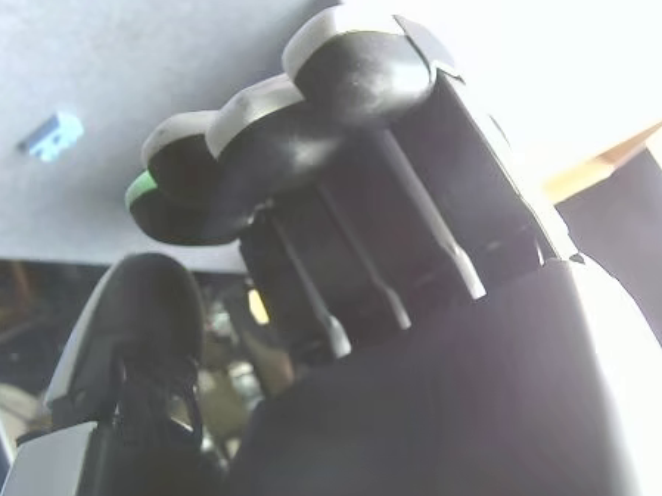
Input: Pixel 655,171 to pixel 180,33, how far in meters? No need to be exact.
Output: 0.56 metres
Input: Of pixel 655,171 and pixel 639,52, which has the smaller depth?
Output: pixel 639,52
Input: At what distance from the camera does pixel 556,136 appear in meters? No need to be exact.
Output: 0.25 metres
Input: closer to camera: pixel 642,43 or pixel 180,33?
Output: pixel 642,43
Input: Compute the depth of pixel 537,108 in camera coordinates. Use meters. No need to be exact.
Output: 0.25 metres
